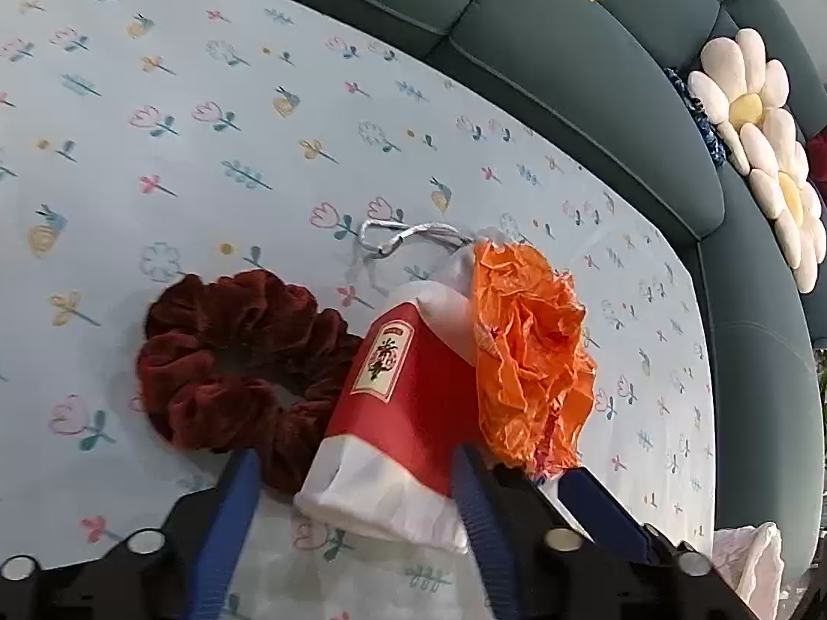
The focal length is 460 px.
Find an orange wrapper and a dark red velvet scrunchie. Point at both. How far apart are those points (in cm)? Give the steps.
Orange wrapper: pixel (533, 354), depth: about 15.2 cm
Dark red velvet scrunchie: pixel (233, 369), depth: about 15.3 cm
Gap in the image plane: about 10.3 cm
Depth gap = 15.3 - 15.2 = 0.1 cm
Total distance = sqrt(gap in the image plane^2 + depth gap^2) = sqrt(10.3^2 + 0.1^2) = 10.3 cm
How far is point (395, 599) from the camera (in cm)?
16.6
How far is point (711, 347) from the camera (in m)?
0.678
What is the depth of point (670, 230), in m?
0.779
